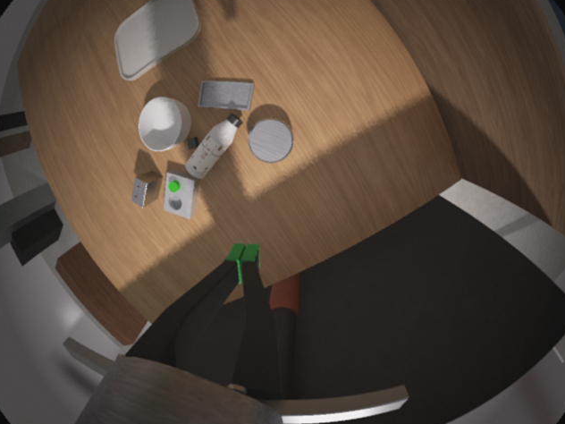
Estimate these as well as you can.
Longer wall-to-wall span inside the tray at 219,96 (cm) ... 10.3
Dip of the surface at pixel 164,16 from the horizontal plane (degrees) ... 0
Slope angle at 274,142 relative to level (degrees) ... 0
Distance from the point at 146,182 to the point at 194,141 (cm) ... 13.8
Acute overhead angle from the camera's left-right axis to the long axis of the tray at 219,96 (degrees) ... 9
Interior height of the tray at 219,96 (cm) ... 0.8
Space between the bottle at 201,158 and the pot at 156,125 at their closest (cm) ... 4.0
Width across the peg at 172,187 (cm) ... 2.5
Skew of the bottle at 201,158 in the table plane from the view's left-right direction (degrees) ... 46
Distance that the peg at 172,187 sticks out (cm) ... 1.2
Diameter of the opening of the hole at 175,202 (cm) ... 3.7
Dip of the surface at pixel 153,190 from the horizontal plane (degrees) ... 90
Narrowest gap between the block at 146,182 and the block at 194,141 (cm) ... 10.6
